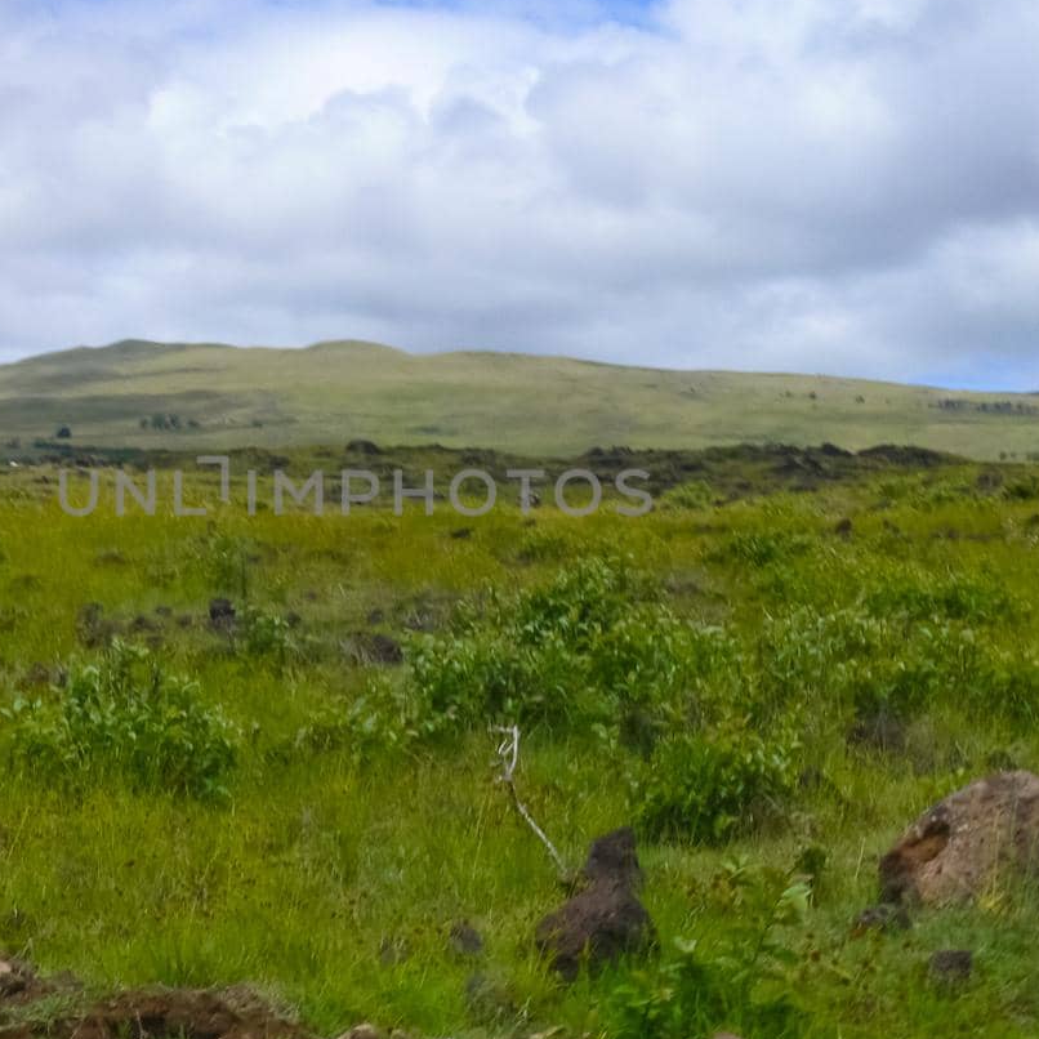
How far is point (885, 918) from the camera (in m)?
5.902
